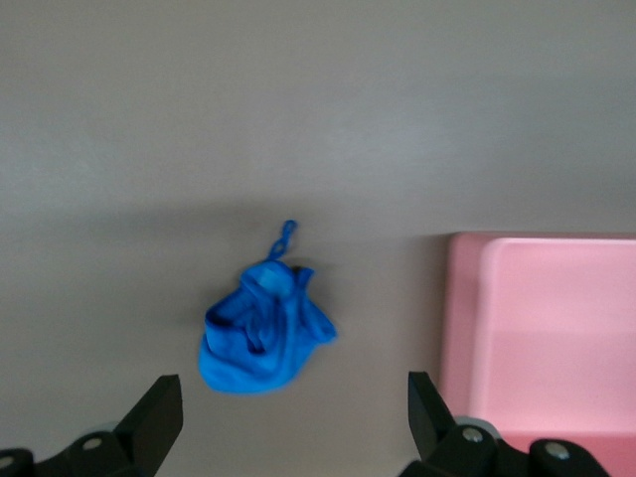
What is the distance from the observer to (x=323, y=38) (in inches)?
13.49

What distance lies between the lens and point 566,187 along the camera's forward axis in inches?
14.35

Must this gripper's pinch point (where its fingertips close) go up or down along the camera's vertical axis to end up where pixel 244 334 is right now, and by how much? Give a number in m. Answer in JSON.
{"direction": "down", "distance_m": 0.029}

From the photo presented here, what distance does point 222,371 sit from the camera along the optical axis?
36.8 cm

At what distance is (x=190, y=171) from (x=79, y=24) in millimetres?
159

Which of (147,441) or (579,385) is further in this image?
(579,385)

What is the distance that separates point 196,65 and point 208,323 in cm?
23.6

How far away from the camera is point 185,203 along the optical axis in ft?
1.198

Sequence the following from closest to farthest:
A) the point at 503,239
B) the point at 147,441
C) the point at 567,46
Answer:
the point at 147,441 < the point at 503,239 < the point at 567,46

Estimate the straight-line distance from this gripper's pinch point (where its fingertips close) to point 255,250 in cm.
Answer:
22.2

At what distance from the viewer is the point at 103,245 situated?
37.1 centimetres

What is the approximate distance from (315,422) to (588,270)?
314 millimetres

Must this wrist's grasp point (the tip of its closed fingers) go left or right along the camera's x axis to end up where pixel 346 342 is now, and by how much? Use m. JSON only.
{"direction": "right", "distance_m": 0.037}

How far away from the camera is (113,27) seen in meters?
0.340

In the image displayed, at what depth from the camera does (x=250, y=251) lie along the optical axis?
37.4cm

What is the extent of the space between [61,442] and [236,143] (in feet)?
1.196

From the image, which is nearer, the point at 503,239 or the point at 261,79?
the point at 503,239

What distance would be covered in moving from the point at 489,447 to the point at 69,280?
402 millimetres

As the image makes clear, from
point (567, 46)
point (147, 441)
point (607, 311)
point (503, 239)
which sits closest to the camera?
point (147, 441)

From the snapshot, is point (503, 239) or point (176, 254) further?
point (176, 254)

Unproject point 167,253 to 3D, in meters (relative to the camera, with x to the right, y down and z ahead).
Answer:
(-0.149, 0.013, 0.373)

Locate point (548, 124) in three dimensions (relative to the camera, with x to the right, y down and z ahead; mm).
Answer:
(212, -108, 356)

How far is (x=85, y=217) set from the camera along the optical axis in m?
0.366

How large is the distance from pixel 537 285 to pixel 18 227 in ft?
1.660

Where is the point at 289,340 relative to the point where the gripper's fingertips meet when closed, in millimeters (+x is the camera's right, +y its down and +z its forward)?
(-17, 32, 190)

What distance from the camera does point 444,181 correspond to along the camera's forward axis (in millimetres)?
363

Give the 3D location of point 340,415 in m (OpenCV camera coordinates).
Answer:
(0.021, 0.184, 0.402)
